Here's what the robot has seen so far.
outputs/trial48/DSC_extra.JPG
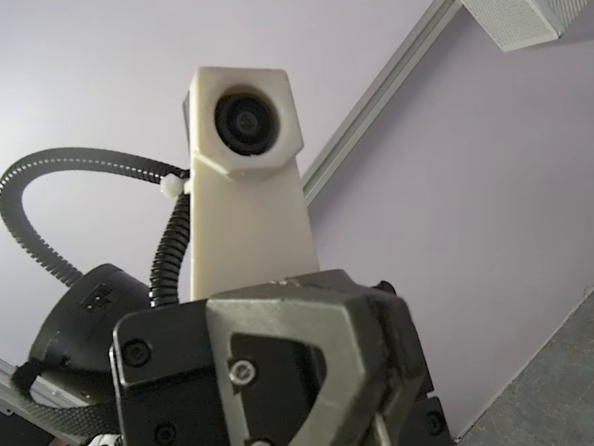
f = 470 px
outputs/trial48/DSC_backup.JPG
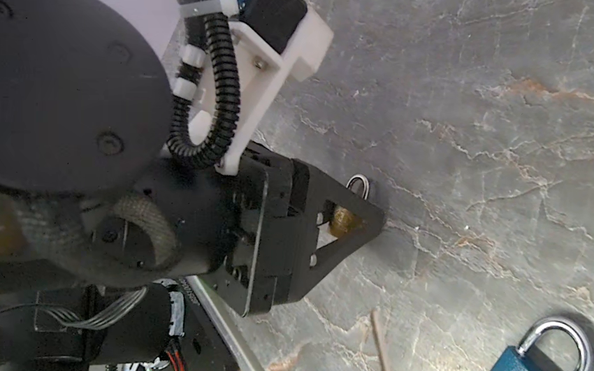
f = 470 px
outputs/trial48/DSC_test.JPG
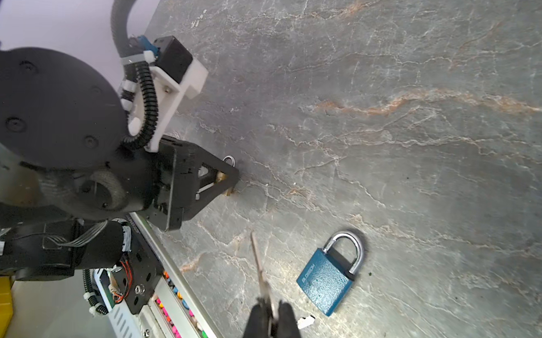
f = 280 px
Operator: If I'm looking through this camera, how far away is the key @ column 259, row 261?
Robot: Roughly 28.6 cm
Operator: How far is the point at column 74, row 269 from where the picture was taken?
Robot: Roughly 34.0 cm
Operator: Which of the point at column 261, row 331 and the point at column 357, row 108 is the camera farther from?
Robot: The point at column 357, row 108
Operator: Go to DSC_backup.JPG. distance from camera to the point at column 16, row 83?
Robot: Roughly 13.5 cm
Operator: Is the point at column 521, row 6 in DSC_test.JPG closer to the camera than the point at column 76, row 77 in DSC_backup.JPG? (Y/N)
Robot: N
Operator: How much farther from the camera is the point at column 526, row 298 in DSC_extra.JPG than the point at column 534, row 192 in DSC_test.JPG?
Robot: 44.9 cm
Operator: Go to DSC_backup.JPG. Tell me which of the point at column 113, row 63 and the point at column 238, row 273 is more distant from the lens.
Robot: The point at column 238, row 273
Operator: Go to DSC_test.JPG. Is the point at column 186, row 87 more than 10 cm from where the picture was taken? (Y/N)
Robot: Y
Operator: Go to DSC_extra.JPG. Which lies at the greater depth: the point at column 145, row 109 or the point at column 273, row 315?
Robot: The point at column 145, row 109
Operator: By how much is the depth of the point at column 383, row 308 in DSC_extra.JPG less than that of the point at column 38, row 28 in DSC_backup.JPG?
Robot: 5.7 cm
